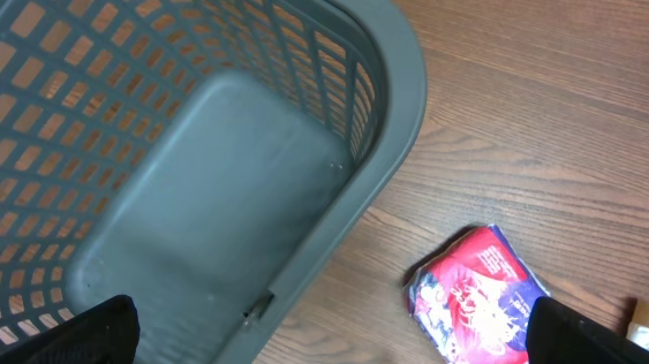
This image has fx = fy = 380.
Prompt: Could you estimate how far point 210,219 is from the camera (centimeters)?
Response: 46.3 cm

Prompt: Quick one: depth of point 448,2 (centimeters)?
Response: 47.8 cm

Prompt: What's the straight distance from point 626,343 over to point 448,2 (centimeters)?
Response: 49.6 cm

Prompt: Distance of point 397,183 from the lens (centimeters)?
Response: 45.9 cm

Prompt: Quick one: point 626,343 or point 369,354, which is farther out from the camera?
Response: point 369,354

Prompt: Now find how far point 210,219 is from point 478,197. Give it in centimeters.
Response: 32.6 cm

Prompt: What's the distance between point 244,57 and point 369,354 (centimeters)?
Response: 36.6 cm

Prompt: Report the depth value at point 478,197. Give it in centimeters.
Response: 44.2 cm

